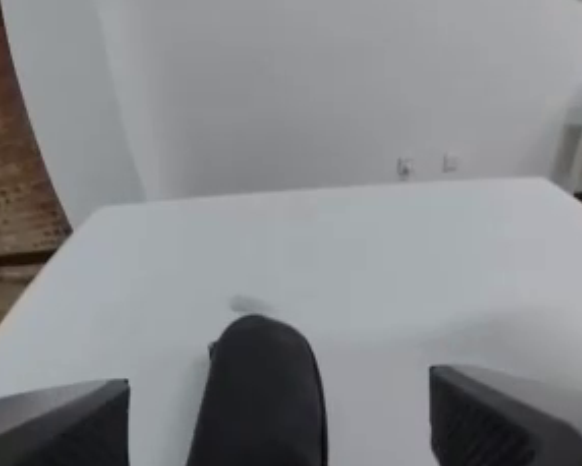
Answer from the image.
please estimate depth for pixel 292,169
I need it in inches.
about 53.1in
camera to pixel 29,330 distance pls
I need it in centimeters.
about 27.5cm
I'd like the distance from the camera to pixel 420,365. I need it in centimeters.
about 24.6cm
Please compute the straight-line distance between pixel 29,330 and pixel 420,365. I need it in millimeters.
about 414mm
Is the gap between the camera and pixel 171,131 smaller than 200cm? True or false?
true
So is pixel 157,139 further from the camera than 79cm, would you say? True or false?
true
